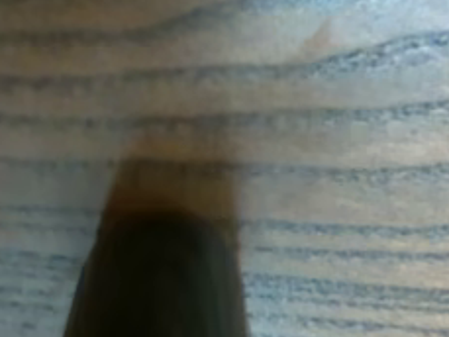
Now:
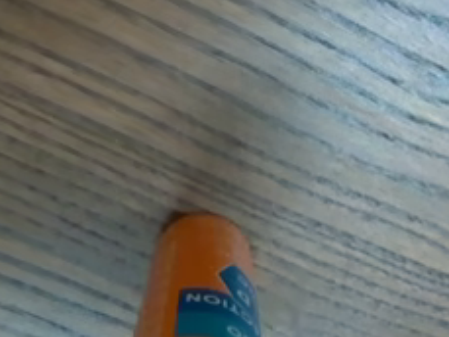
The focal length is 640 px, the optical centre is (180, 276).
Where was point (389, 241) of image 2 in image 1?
out of view
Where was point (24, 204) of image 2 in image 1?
out of view
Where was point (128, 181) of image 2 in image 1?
out of view
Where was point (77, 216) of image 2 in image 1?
out of view
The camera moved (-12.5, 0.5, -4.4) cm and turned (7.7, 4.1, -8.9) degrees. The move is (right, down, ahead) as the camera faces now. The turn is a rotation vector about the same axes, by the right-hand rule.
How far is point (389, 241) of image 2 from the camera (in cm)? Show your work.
Same point in image 1: out of view, so can't triangulate
Estimated depth ≈ 17.3 cm
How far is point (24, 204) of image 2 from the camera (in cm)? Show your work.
Same point in image 1: out of view, so can't triangulate
Estimated depth ≈ 17.4 cm
